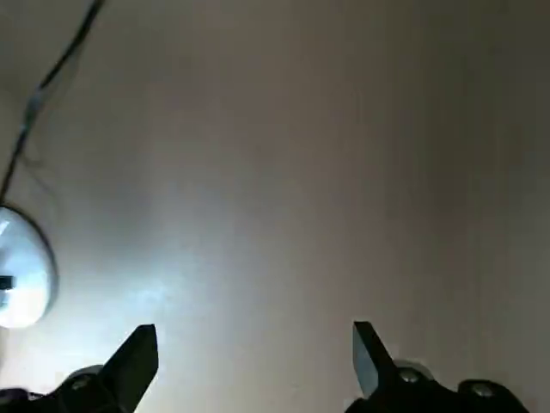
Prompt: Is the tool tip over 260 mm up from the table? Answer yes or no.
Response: no

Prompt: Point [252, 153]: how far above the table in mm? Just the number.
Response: 0

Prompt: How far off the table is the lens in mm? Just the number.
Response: 256

